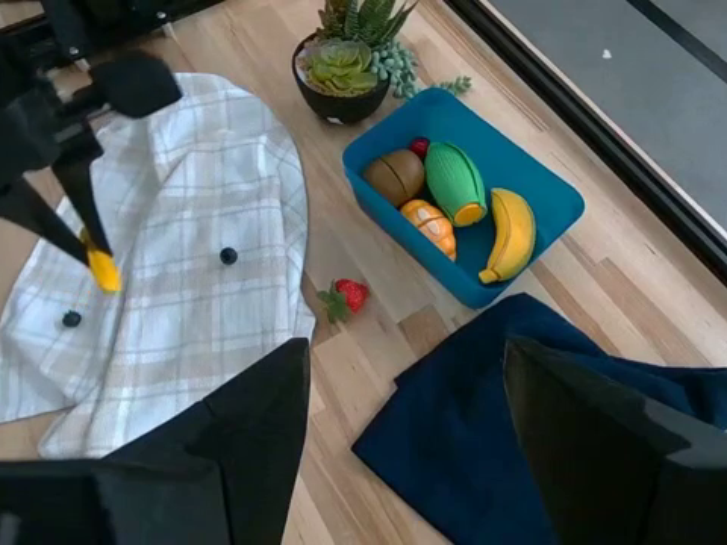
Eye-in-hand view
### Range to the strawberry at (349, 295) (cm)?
around 42.1cm

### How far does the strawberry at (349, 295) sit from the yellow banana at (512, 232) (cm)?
around 15.5cm

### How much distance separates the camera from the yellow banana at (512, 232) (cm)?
around 43.6cm

